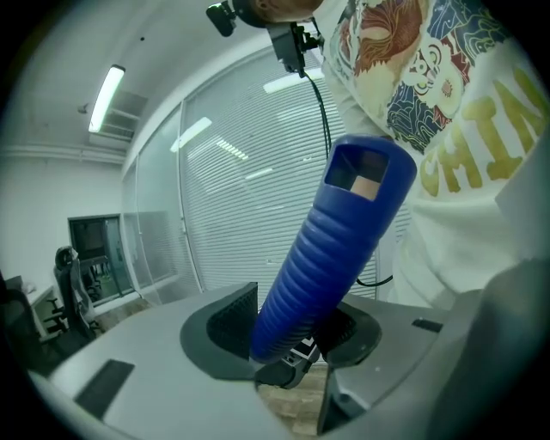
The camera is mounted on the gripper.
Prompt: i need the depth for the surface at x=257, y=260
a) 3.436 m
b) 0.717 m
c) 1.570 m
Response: b) 0.717 m

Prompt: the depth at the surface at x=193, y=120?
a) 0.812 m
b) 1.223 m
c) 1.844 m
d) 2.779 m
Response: a) 0.812 m

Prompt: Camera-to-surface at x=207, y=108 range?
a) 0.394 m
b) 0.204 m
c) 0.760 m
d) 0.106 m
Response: c) 0.760 m

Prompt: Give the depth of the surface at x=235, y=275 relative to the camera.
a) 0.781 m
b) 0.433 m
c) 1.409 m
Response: a) 0.781 m

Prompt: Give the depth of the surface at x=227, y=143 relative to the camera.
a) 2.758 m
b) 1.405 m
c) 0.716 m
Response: c) 0.716 m

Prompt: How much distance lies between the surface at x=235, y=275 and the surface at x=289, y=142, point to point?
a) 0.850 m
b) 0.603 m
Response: a) 0.850 m

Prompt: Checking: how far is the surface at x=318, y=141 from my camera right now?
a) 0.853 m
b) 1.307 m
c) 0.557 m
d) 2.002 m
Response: c) 0.557 m

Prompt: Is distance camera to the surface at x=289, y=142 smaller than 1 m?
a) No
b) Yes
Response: b) Yes

